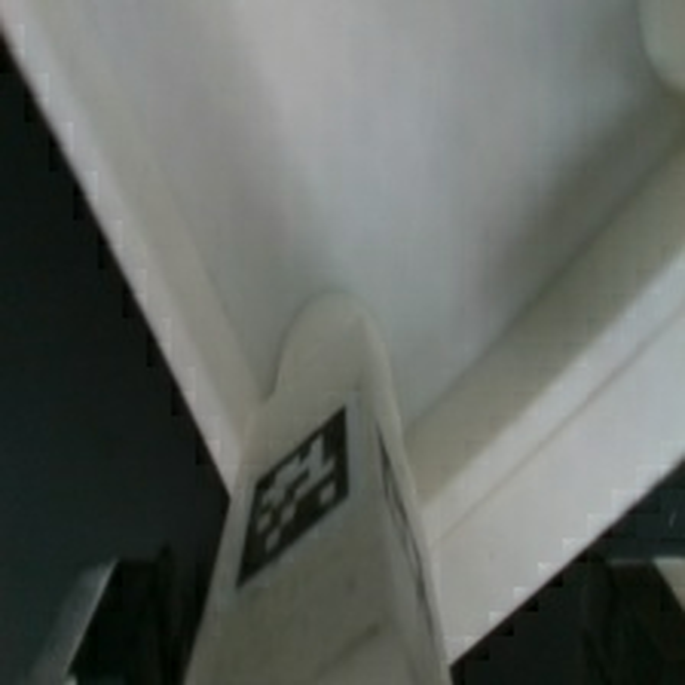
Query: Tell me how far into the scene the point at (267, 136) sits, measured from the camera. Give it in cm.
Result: Maybe 12.8 cm.
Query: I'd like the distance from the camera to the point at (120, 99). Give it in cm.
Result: The depth is 12.1 cm.
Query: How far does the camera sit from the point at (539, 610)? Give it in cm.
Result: It's 15.9 cm away.
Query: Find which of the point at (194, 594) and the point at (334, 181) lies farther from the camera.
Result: The point at (194, 594) sits farther back.
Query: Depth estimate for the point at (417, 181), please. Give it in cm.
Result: It's 13.1 cm away.
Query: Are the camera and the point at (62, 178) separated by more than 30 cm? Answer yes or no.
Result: no
